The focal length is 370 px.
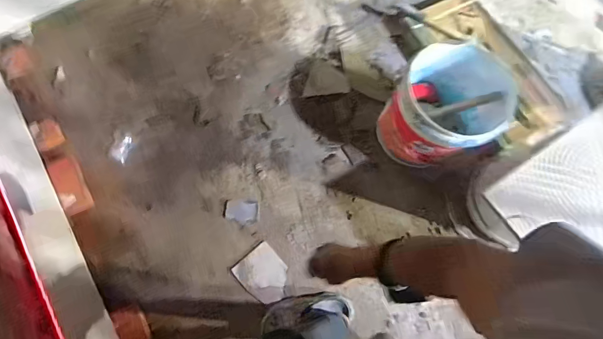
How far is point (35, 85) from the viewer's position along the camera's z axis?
1456 millimetres

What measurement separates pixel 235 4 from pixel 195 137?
2.111ft

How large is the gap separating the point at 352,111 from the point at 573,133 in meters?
0.678

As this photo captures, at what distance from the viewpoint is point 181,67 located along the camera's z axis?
1.443 m

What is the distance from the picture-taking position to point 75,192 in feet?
4.288

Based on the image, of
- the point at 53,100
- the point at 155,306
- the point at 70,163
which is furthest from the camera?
the point at 53,100

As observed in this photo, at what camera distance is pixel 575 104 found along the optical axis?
4.863ft

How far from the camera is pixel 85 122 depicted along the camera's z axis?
1369 millimetres

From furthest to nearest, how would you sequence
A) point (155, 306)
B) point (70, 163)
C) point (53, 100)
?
point (53, 100) > point (70, 163) > point (155, 306)

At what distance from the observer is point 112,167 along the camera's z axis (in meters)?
1.355

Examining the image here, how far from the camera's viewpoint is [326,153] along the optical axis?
1.408 metres

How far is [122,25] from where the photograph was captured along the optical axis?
155.4 cm

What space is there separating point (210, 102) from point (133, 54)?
41.4cm

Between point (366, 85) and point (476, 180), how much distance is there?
53.0 centimetres

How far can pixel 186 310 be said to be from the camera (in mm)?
1213

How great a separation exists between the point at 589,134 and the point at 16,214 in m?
1.630

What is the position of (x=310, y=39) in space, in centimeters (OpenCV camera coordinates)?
(3.3, -54.7, 154.7)

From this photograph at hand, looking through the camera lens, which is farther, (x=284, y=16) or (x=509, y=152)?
(x=284, y=16)

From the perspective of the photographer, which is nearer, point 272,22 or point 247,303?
point 247,303

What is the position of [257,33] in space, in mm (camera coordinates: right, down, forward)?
(-189, -573, 1536)

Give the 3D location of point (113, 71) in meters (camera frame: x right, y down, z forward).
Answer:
(-0.787, -0.412, 1.480)

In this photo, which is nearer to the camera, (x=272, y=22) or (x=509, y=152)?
(x=509, y=152)

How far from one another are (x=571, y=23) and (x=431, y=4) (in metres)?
0.687
